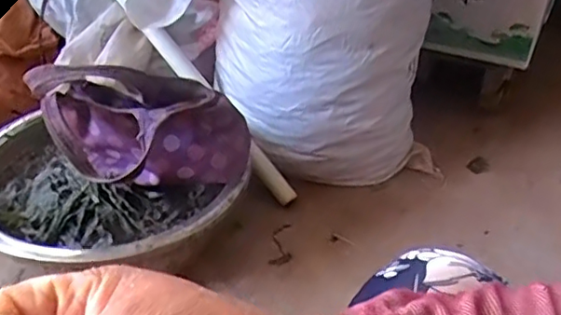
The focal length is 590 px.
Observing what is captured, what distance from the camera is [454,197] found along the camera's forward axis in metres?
1.129

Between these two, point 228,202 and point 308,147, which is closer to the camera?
point 228,202

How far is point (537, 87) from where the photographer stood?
1.293 m

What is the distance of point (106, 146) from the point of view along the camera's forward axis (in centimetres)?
81.7

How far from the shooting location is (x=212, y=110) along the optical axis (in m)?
0.806

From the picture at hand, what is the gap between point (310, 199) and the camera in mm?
1050

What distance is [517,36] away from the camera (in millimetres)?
1204

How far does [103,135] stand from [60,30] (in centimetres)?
41.0

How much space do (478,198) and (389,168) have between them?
0.178m

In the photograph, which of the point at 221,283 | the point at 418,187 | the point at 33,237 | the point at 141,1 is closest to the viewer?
the point at 33,237

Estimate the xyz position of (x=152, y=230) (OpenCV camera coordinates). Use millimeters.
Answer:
(-183, 104, 843)

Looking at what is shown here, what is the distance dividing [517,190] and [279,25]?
57.4cm

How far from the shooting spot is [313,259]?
3.167ft

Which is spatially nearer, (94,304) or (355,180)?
(94,304)

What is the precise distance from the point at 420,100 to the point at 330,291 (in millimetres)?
614

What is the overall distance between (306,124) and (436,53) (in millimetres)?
465

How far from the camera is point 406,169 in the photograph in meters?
1.160

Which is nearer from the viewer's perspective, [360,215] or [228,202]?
[228,202]

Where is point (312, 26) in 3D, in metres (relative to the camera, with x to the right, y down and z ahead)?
(0.049, -0.199, 0.898)

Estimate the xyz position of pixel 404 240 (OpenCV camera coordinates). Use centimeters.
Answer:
(21.5, 14.4, 102.1)

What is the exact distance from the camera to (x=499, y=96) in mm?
1336

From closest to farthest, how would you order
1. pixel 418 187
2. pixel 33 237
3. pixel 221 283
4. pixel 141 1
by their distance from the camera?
pixel 33 237 → pixel 221 283 → pixel 141 1 → pixel 418 187

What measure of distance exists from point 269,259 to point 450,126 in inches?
25.96
